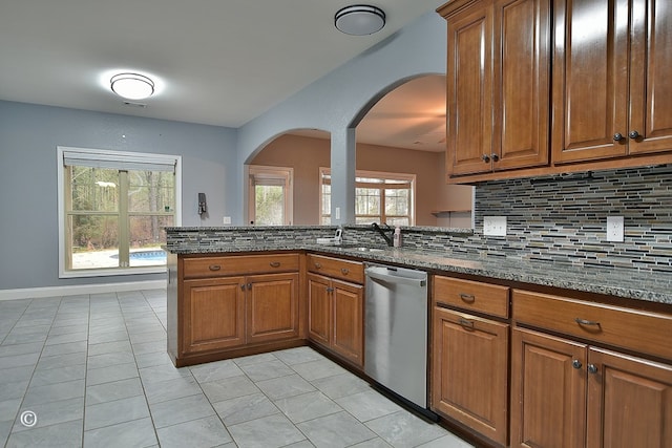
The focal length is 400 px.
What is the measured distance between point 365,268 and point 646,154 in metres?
1.55

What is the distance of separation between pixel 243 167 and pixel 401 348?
498cm

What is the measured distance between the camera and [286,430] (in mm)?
2049

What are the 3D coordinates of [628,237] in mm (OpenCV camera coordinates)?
(1341, 63, 1818)

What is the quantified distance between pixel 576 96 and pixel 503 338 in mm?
1102

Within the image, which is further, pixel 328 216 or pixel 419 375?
pixel 328 216

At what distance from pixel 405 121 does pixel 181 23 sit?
3740 mm

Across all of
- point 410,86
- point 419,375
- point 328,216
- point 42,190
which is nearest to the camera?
point 419,375

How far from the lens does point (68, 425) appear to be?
6.88ft

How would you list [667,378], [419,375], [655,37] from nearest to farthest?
[667,378], [655,37], [419,375]

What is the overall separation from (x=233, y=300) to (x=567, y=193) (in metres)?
2.34

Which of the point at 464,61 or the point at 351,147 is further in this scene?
the point at 351,147

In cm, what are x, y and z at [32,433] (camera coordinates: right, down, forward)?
(-154, 107, 201)

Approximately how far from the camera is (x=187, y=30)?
3.34 metres

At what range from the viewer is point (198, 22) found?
3195 mm

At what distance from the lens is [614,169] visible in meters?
1.69

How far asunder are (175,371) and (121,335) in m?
1.22

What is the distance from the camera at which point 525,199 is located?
2256 mm

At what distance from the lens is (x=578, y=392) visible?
4.72ft

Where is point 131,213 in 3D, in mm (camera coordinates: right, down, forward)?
(-3130, -161, 6078)

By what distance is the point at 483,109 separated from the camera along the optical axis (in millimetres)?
2127

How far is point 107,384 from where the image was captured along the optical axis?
8.59 feet
